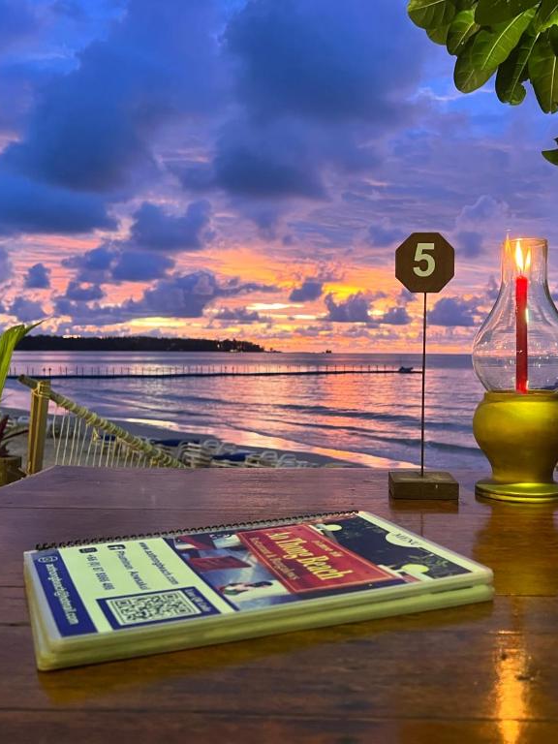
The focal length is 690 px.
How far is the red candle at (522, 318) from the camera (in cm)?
115.4
